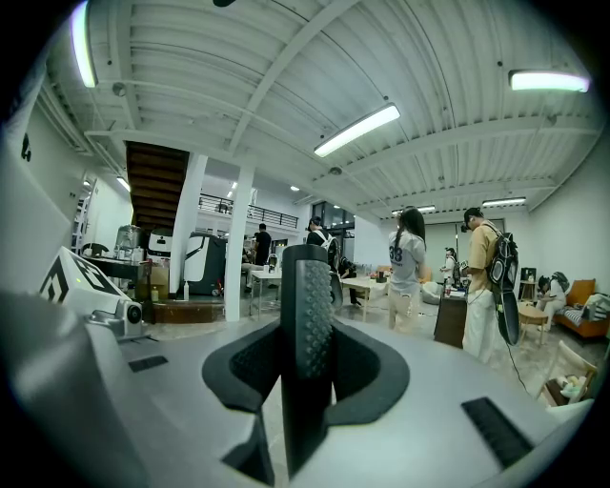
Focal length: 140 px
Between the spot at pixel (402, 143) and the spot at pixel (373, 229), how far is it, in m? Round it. roughly 3.7 m
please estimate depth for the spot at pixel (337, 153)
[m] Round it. roughly 2.3 m
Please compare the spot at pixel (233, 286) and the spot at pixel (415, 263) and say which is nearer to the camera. the spot at pixel (415, 263)
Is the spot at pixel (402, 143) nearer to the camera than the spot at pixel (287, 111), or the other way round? the spot at pixel (287, 111)
